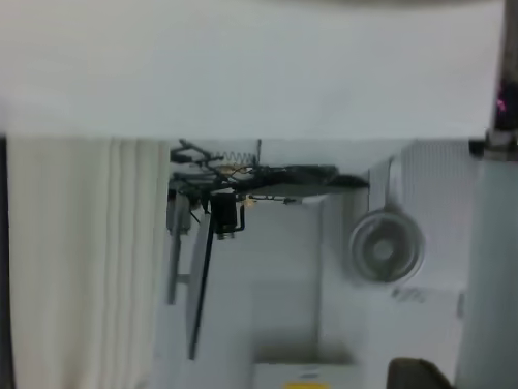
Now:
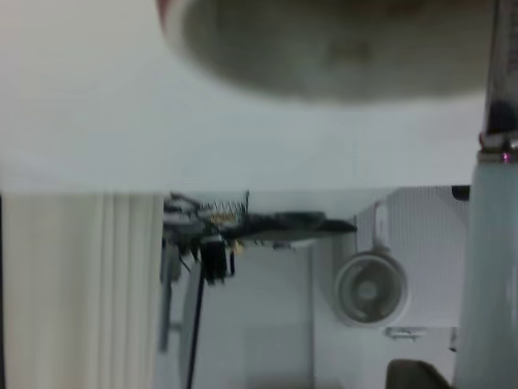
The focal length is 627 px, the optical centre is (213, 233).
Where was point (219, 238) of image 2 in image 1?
[230, 190]
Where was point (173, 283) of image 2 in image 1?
[182, 235]
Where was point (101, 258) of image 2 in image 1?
[107, 204]
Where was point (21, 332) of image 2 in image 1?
[25, 276]
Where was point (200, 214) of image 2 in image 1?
[210, 165]
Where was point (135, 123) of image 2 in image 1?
[142, 59]
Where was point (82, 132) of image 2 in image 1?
[86, 69]
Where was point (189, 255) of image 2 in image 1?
[199, 207]
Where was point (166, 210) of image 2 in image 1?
[177, 160]
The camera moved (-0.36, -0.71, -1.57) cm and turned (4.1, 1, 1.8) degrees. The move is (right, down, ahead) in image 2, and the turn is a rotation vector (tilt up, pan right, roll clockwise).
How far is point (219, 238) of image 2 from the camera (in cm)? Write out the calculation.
Match in image 1: (230, 190)
Lens distortion: small
With the camera's turn undone = (230, 190) rotated by (-4.1, -1, -1.8) degrees = (218, 235)
Shift in y = 235 - 238 = -3 px, too small to triangulate
Estimated depth ≈ 202.1 cm
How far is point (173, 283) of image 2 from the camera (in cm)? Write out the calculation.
Match in image 1: (182, 235)
Lens distortion: small
With the camera's turn undone = (182, 235) rotated by (-4.1, -1, -1.8) degrees = (172, 281)
Shift in y = 281 - 283 = -2 px, too small to triangulate
Estimated depth ≈ 215.6 cm
